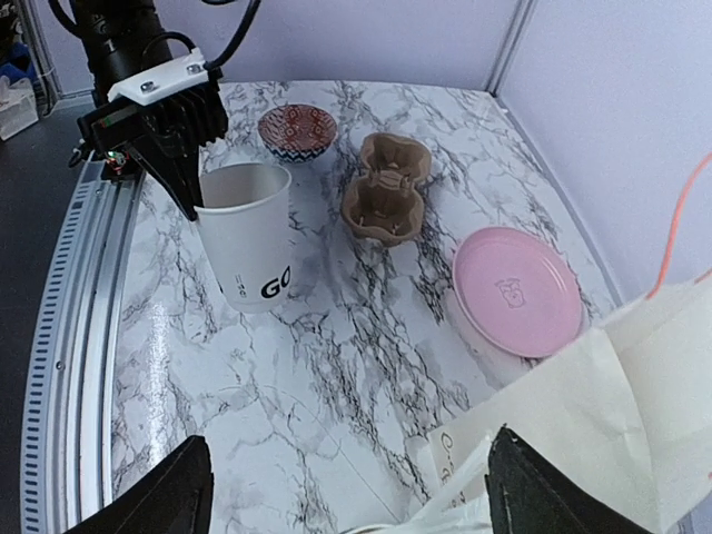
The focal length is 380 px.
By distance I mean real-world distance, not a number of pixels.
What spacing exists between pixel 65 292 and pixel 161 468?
0.463 metres

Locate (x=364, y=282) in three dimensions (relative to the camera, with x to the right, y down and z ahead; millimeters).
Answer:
(21, 21, 471)

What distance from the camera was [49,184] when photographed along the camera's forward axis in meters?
0.498

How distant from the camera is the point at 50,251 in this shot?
43.2cm

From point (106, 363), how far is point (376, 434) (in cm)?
30.9

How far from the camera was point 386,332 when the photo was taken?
43.7 centimetres

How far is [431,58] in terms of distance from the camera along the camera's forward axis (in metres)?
0.770

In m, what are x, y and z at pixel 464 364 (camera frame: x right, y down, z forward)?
(0.137, 0.116, 0.425)

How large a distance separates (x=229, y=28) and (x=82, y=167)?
383 mm

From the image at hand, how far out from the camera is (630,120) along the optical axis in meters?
0.476

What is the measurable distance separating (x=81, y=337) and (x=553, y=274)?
630 millimetres

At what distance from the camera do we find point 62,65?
0.579 metres

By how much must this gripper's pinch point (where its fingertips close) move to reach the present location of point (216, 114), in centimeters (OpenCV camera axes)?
(-6.4, -12.4, 7.4)

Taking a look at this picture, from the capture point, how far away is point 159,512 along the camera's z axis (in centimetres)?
6.1

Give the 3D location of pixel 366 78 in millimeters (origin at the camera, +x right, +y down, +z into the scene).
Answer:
(44, -417, 793)

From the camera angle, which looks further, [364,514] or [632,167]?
[632,167]

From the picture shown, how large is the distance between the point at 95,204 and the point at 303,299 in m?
0.355

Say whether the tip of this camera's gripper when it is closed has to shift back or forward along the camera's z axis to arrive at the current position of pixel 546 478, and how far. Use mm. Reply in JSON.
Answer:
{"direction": "back", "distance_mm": 28}

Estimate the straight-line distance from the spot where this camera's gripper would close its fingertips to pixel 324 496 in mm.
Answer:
292

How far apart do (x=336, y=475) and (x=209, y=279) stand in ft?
0.874

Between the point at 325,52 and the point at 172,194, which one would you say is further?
the point at 325,52

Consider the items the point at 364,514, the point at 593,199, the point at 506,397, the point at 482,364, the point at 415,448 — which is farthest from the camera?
the point at 593,199

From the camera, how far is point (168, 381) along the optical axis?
1.210ft

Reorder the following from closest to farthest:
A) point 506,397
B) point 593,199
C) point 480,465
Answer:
point 480,465
point 506,397
point 593,199

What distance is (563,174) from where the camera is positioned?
25.81 inches

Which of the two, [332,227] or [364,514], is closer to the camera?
[364,514]

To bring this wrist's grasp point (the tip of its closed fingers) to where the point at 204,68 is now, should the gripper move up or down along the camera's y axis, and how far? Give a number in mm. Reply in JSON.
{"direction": "up", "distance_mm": 151}
